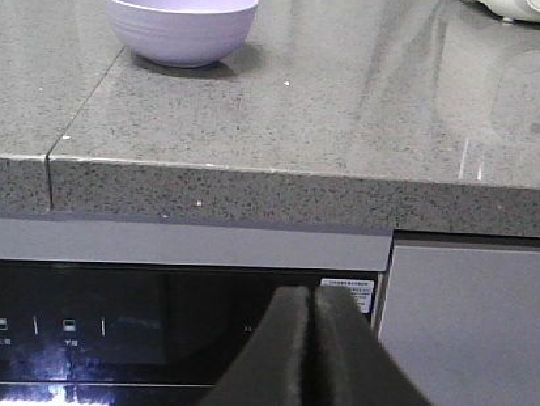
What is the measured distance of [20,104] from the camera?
0.479m

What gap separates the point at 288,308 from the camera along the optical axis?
107mm

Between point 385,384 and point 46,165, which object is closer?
point 385,384

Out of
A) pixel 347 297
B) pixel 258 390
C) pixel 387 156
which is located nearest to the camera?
pixel 258 390

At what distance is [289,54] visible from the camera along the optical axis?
63.7 centimetres

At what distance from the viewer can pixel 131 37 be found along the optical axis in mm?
539

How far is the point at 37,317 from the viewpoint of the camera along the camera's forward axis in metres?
0.490

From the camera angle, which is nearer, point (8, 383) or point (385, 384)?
point (385, 384)

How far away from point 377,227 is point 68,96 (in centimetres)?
24.9

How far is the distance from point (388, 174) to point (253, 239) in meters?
0.106

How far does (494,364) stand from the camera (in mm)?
516

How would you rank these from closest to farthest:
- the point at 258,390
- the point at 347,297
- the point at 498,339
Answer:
the point at 258,390 → the point at 347,297 → the point at 498,339

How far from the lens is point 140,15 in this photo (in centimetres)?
51.7

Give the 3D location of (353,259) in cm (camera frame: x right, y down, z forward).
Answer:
(6.0, 4.1, 46.8)

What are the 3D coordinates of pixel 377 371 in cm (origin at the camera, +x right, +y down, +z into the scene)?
(1.4, 2.3, 8.8)

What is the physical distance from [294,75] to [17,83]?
22.6 centimetres

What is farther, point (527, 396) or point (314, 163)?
point (527, 396)

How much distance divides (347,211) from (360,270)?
63 millimetres

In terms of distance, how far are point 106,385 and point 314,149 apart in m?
0.248

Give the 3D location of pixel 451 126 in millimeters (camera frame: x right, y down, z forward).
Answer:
(142, -60, 501)

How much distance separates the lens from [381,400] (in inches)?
3.19

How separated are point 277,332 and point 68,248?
0.387 m

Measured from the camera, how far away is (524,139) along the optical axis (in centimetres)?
49.1
